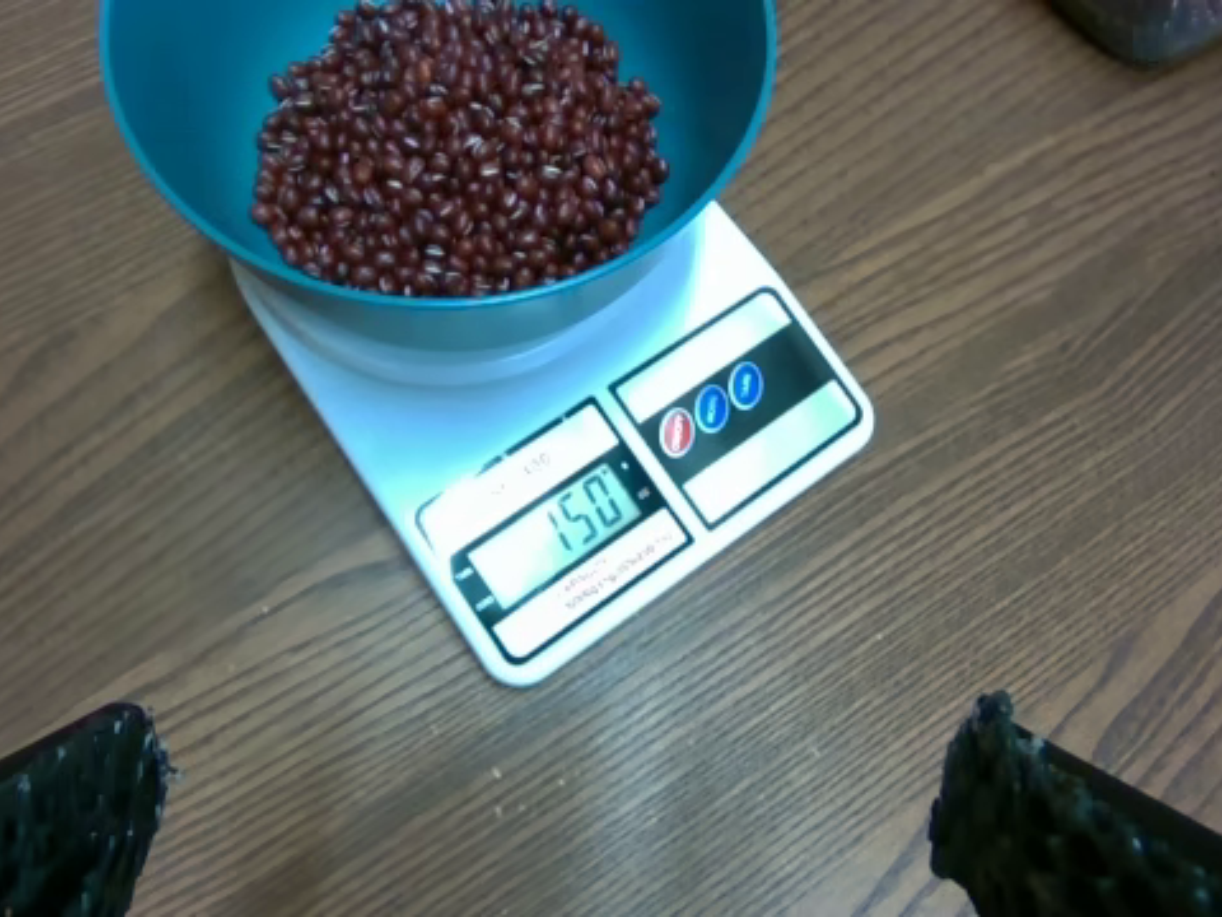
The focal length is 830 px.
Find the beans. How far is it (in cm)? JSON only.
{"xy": [462, 138], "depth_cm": 23.7}
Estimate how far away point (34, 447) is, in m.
0.269
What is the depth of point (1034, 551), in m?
0.278
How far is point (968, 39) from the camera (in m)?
0.343
